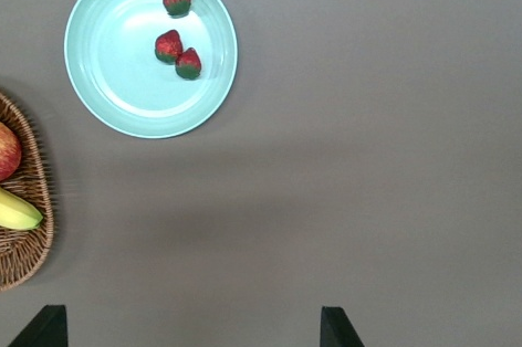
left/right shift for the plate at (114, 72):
left 12.0 centimeters
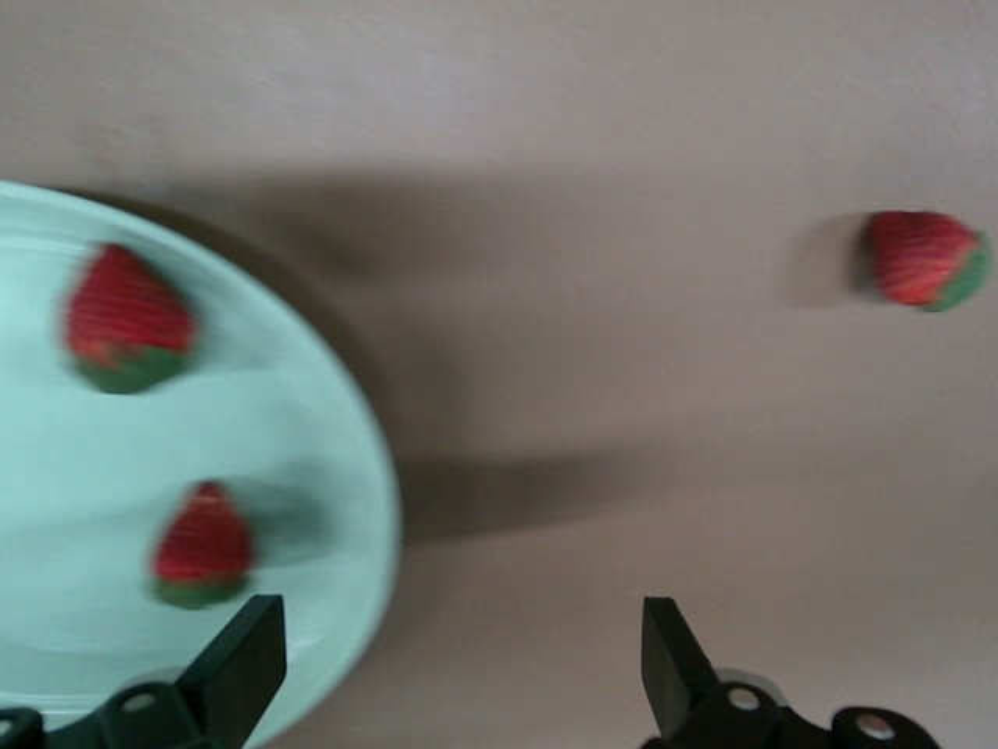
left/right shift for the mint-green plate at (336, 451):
left 4.2 centimeters
